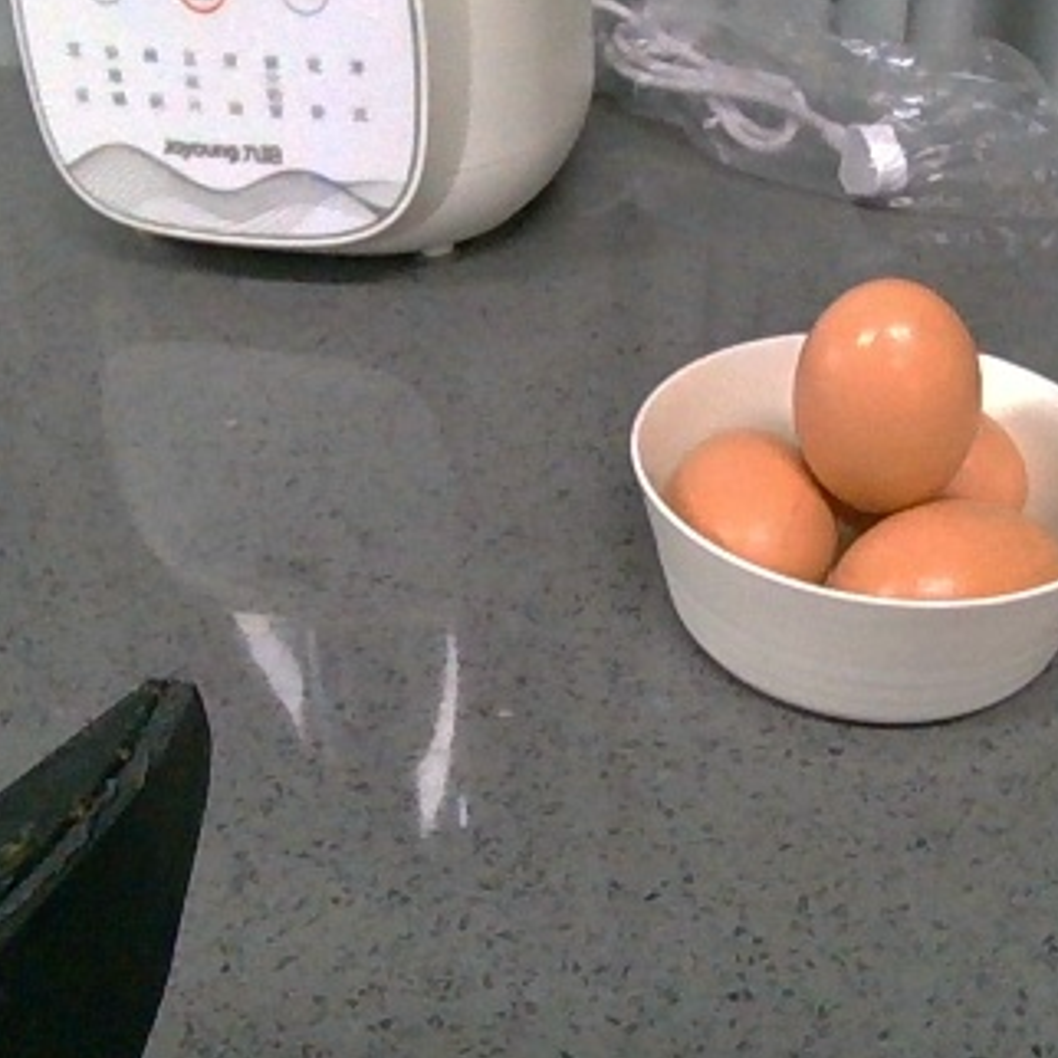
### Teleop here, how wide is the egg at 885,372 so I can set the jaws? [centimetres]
Best guess: 4 cm.

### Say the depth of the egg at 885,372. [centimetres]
Maybe 29 cm.

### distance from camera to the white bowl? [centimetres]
27 cm.

